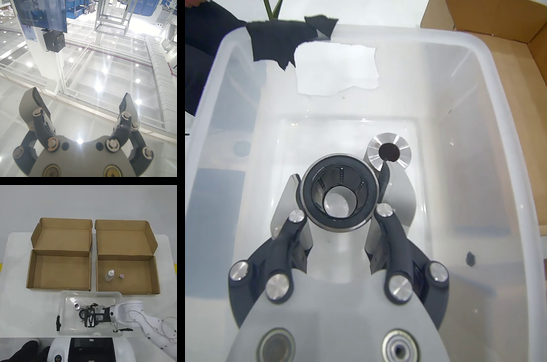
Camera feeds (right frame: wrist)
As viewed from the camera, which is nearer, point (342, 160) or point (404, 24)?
point (342, 160)

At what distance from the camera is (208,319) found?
91mm

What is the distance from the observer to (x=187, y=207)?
0.074 metres

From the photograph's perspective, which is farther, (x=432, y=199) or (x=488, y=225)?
(x=432, y=199)

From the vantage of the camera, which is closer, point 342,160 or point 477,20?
point 342,160

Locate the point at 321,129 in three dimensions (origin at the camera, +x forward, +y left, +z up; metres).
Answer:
(0.194, 0.055, 0.063)

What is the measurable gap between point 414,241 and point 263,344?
6.30 inches

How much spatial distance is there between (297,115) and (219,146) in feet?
0.369

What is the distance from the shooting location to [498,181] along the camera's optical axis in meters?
0.106

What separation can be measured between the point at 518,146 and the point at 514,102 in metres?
0.201

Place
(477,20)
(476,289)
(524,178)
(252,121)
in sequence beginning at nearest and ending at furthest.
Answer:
(524,178), (476,289), (252,121), (477,20)

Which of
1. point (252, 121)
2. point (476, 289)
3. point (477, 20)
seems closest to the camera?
point (476, 289)

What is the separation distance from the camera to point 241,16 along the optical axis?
3.133ft

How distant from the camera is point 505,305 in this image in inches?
3.78

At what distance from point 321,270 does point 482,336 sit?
0.441ft

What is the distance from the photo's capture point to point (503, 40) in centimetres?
26.6

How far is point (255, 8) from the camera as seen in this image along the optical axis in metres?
0.997

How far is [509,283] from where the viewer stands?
3.76 inches

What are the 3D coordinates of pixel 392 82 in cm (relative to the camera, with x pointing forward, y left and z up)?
(15.5, -2.6, 9.4)

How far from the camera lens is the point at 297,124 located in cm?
19.2

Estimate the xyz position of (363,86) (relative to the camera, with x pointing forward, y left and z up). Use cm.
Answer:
(15.7, 0.3, 9.3)

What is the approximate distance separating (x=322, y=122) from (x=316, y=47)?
8.8 cm

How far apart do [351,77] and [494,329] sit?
21.3 cm
